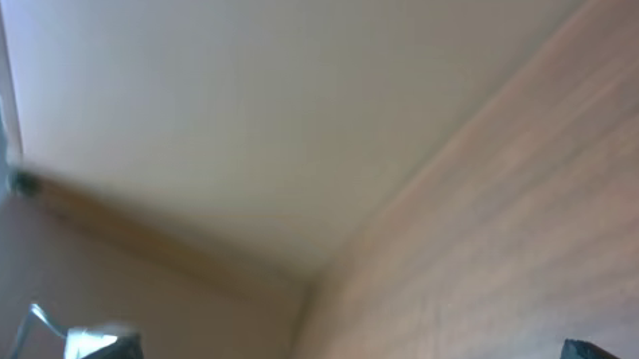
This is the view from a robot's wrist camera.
Which has the lower depth value, the spot at (455, 219) or the spot at (175, 136)?
Answer:
The spot at (455, 219)
Could you estimate how far the spot at (623, 27) is from the camera?
Answer:
Roughly 395 millimetres
Let me know the depth of the spot at (265, 316).
Answer:
Roughly 1074 millimetres
So how far is the spot at (175, 136) from the spot at (536, 149)?
Answer:
Roughly 691 millimetres
How long would a straight line from the spot at (281, 280) to the spot at (366, 229) be?
Answer:
Roughly 343 millimetres
The spot at (281, 280) and the spot at (536, 149): which is further from the camera?
Answer:
The spot at (281, 280)
Distance of the spot at (366, 229) from the lens?
Answer:
Roughly 901 millimetres
